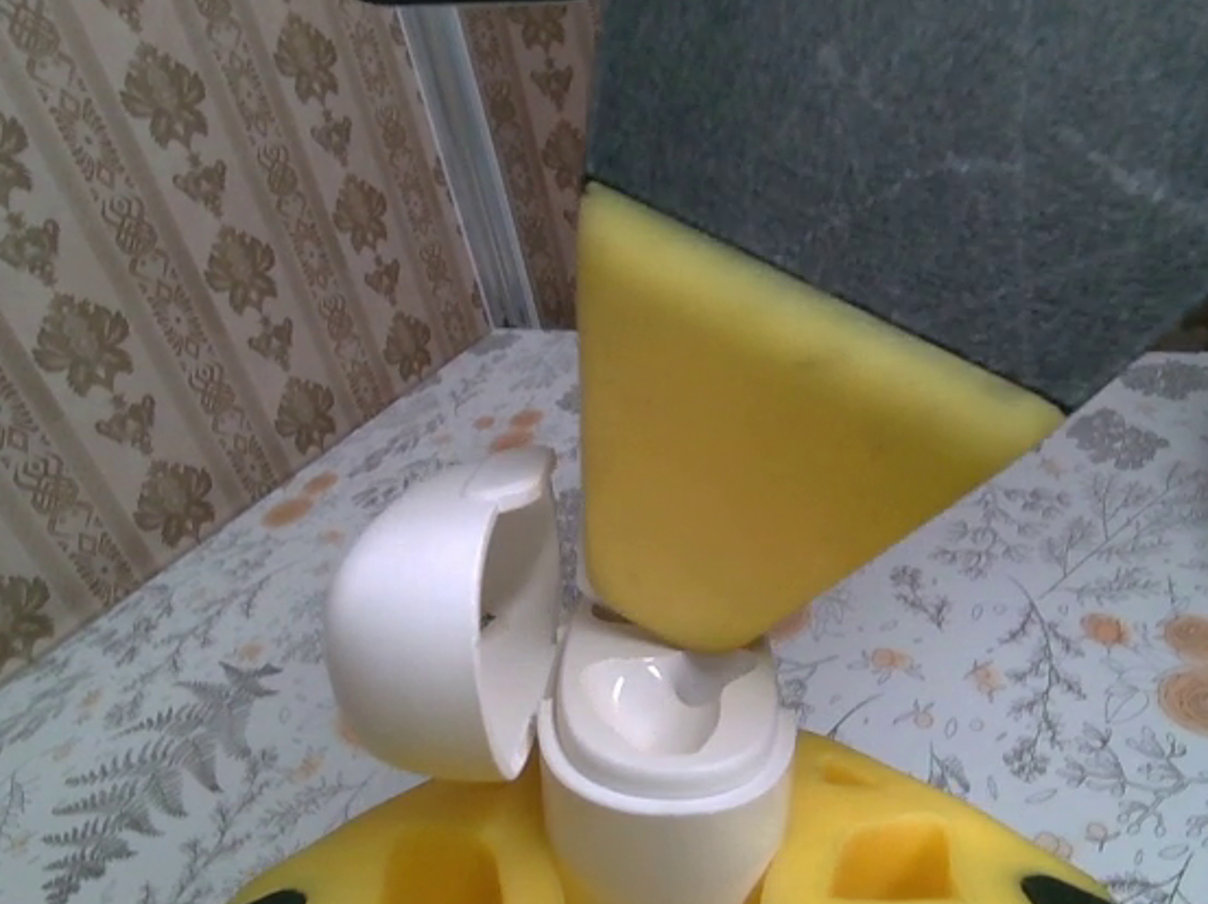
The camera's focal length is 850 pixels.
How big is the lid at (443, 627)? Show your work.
True size: about 2.5 cm
Endpoints: (443, 474), (443, 778)
Size in the image = 778 - 474 = 304 px
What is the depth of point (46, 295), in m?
0.575
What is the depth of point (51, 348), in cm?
58.1
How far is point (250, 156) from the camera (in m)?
0.693
